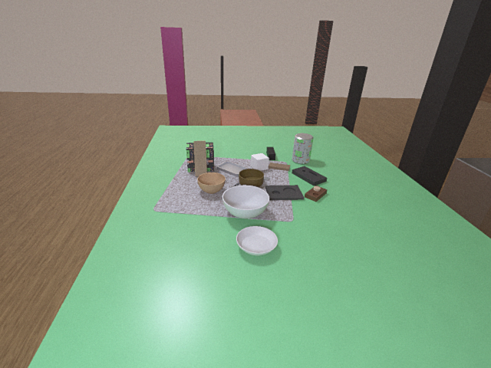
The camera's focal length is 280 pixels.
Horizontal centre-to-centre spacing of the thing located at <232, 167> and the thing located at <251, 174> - 11 cm
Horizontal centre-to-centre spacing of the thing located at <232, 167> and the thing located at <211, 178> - 17 cm
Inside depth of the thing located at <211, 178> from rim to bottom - 4 cm
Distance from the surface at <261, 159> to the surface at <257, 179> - 13 cm
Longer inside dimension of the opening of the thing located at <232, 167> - 10 cm
